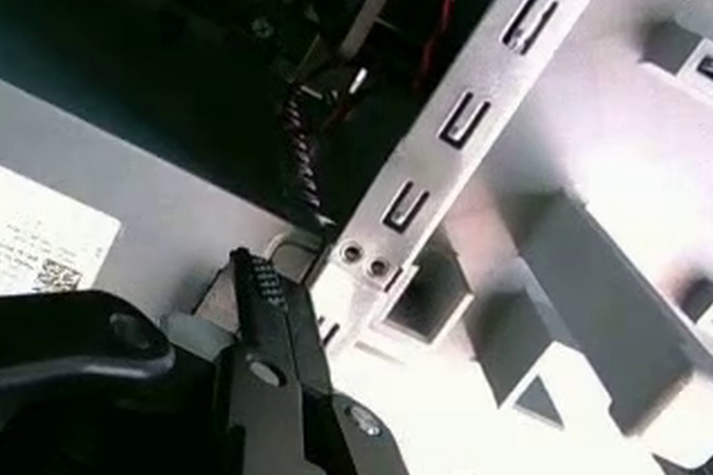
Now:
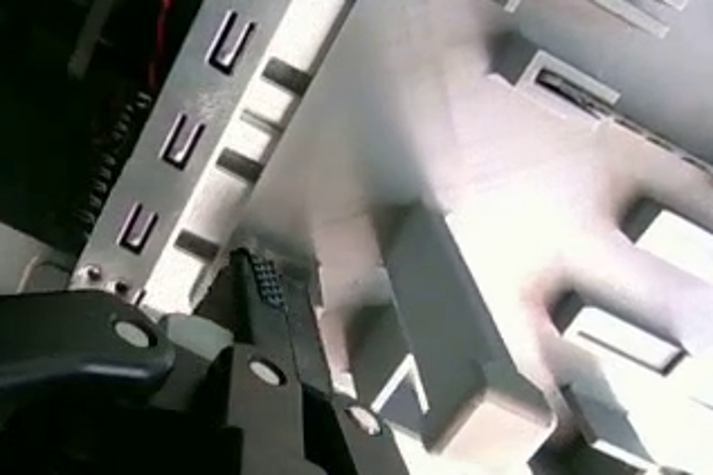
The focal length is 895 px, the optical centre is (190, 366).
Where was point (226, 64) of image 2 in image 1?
[520, 43]
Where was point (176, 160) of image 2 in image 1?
[454, 139]
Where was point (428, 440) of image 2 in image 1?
[624, 422]
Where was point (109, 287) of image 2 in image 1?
[364, 265]
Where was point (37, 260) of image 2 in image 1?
[280, 238]
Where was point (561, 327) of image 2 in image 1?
[693, 316]
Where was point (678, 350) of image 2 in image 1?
out of view
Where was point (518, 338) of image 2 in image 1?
hidden
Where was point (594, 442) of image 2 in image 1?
out of view
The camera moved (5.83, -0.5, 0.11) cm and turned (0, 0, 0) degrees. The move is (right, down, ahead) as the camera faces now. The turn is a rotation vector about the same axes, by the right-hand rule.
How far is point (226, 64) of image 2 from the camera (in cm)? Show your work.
Match in image 1: (520, 43)
Lens distortion: small
With the camera's turn undone = (520, 43) rotated by (0, 0, 0) degrees = (520, 43)
Parallax in x = 520 − 226 = 294 px
Pixels from centre = 520 − 190 = 330 px
Depth = (focal length × move right − pixels from centre × move ahead) ÷ parallax = (895 × 5.83 − 330 × 0.11) ÷ 294 = (5217.85 − 36.3) ÷ 294 = 5181.55 ÷ 294 = 17.6 cm
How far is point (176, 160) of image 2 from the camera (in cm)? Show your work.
Match in image 1: (454, 139)
Lens distortion: small
With the camera's turn undone = (454, 139) rotated by (0, 0, 0) degrees = (454, 139)
Parallax in x = 454 − 176 = 278 px
Pixels from centre = 454 − 190 = 264 px
Depth = (focal length × move right − pixels from centre × move ahead) ÷ parallax = (895 × 5.83 − 264 × 0.11) ÷ 278 = (5217.85 − 29.04) ÷ 278 = 5188.81 ÷ 278 = 18.7 cm
